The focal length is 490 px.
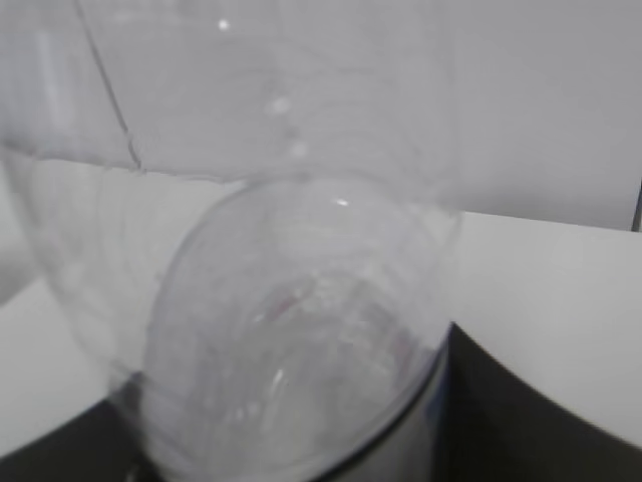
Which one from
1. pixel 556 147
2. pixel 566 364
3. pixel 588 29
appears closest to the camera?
pixel 566 364

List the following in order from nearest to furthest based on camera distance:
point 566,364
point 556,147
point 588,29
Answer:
point 566,364 → point 588,29 → point 556,147

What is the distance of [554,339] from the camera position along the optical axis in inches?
9.18

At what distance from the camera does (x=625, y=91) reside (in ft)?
0.875

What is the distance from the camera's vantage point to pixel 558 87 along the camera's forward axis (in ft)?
0.920

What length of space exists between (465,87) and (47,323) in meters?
0.296

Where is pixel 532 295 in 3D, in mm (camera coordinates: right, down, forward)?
(109, 38, 259)

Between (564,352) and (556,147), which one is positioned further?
(556,147)

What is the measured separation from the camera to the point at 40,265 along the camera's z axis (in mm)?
363

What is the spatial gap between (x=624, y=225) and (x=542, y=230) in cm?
5.3

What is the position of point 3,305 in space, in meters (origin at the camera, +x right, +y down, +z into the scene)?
(-0.212, 0.055, 0.329)

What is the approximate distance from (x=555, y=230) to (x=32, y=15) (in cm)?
45.0

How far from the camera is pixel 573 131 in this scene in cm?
29.0

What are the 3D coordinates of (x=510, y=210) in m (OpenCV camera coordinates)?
(0.127, -0.008, 0.337)

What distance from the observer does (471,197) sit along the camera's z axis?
0.344 meters

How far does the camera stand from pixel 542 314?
0.247m

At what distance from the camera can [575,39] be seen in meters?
0.263

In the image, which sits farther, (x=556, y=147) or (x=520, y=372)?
(x=556, y=147)

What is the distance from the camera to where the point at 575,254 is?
0.917 ft

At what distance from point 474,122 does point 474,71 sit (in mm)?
32

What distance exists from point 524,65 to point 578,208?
0.099 meters

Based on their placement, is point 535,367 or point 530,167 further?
point 530,167

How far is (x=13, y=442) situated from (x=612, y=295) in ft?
0.987
